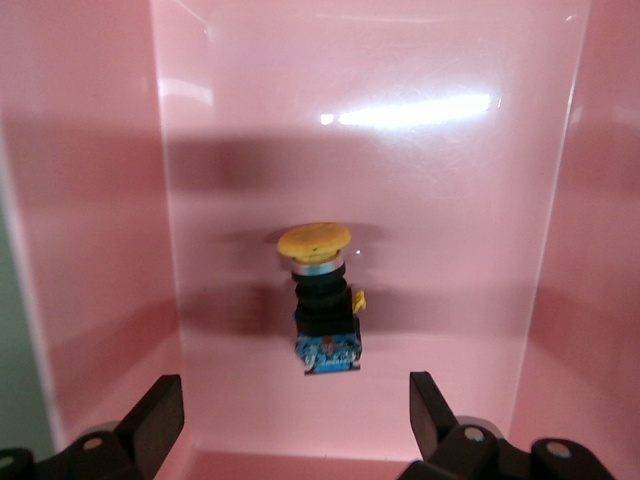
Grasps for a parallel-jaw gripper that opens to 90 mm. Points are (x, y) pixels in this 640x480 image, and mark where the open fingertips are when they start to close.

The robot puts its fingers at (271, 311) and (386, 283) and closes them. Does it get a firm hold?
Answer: Yes

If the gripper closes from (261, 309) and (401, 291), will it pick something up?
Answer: Yes

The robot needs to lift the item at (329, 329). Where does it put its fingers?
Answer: [[278, 299], [381, 288]]

